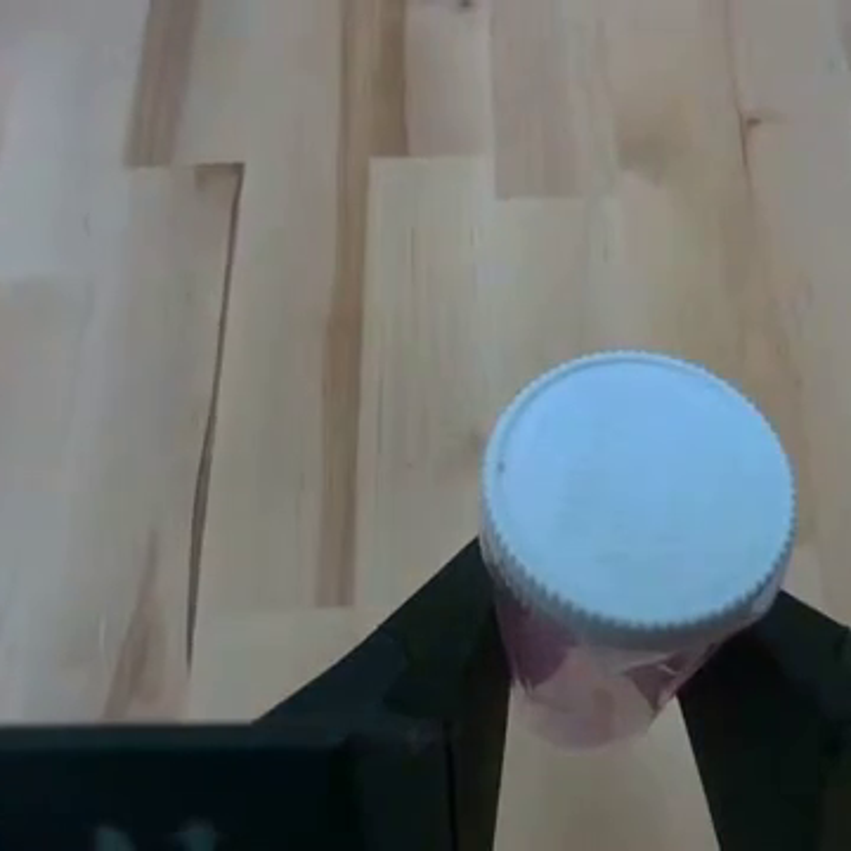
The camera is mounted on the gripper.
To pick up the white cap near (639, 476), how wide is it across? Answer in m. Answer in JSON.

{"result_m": 0.027}

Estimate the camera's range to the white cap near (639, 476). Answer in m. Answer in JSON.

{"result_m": 0.069}

